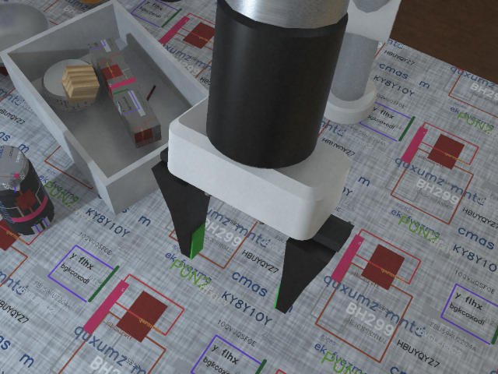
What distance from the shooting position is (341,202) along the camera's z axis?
0.801 m

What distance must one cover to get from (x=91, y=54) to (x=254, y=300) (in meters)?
0.458

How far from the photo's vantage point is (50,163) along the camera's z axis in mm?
824

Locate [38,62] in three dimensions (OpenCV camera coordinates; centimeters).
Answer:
(-33.1, -19.5, 88.6)

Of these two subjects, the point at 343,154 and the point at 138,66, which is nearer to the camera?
the point at 343,154

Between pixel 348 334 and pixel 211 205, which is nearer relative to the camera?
pixel 348 334

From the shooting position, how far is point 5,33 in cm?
95.9

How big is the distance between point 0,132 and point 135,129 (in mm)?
223

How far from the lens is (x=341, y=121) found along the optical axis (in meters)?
0.869

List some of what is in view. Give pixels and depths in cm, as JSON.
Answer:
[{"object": "box", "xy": [124, 93], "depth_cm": 82.7}]

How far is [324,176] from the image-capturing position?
27.4 cm

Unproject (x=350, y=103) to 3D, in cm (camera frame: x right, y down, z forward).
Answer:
(15.4, -12.7, 85.4)

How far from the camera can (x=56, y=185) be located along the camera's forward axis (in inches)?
31.61

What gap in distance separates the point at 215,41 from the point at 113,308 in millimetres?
530

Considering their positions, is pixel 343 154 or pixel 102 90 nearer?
pixel 343 154

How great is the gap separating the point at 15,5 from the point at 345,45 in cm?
56.7

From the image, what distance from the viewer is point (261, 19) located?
0.730 ft

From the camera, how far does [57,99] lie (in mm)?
846
